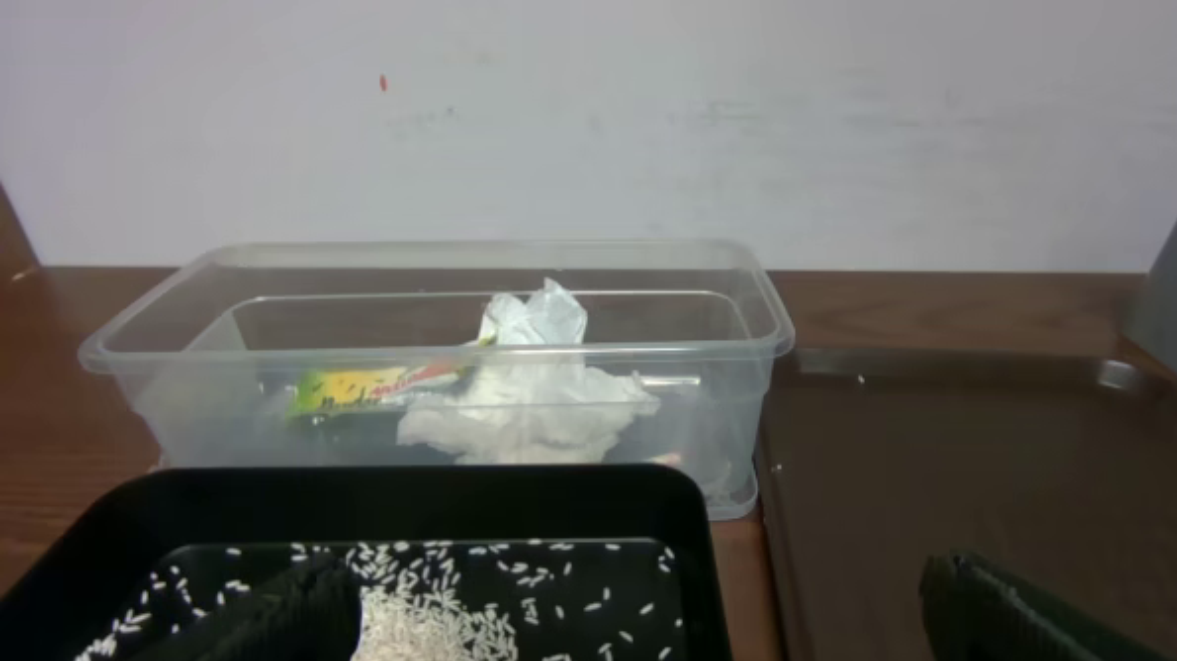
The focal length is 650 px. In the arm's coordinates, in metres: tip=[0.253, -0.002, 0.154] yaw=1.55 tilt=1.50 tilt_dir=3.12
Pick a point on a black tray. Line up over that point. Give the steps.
Black tray: at (186, 513)
Spot straight below the gripper: below the picture
Offset right in the picture: about -0.211 m
Offset up in the picture: about 0.161 m
Picture right, in the arm's axes = (cos(yaw), sin(yaw)) = (cos(1.55), sin(1.55)) = (0.021, 1.000)
Picture up, in the arm's axes = (-sin(yaw), cos(yaw)) = (-1.000, 0.021)
Move = offset right * picture right + offset up * picture up = -0.211 * (0.021, 1.000) + 0.161 * (-1.000, 0.021) = (-0.165, -0.208) m
New position = tip + move = (0.253, -0.002) + (-0.165, -0.208) = (0.088, -0.210) m
Length of the move = sqrt((-0.165)^2 + (-0.208)^2) = 0.265 m
Already lined up (within 0.02 m)? 0.265 >= 0.02, so no
